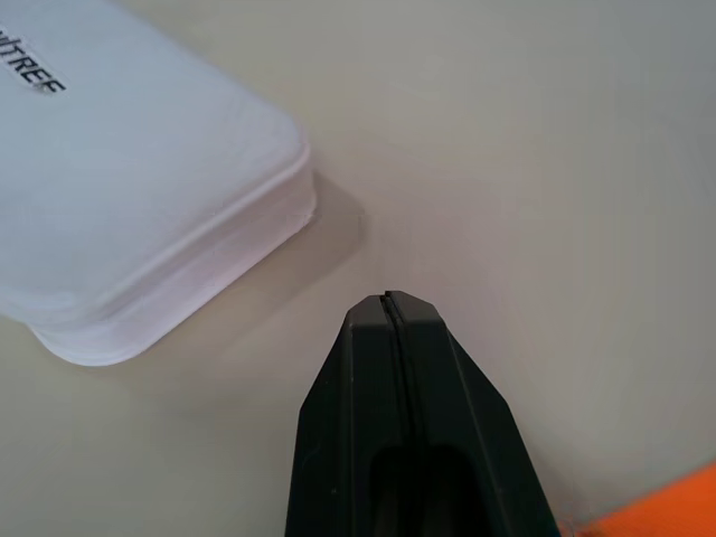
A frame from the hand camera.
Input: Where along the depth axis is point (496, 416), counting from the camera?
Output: It's about 2.4 inches away.
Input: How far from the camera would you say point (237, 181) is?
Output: Roughly 4.1 inches.
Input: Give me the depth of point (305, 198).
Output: The camera is 4.8 inches from point (305, 198).
